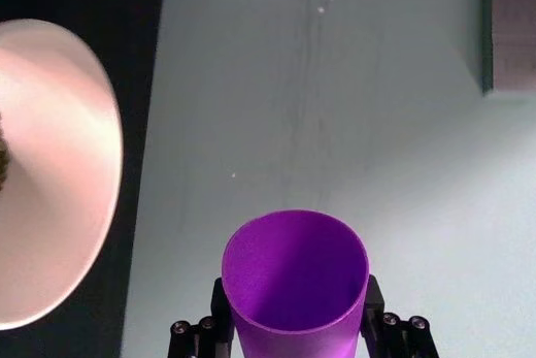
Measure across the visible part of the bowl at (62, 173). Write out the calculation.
Physical size ≈ 12.9 cm
Edge pixels: (30, 20), (30, 321)
Size in the image = 321 − 20 = 301 px
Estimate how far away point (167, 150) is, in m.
0.764
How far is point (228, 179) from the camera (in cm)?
74.2
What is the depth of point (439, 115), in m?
0.712
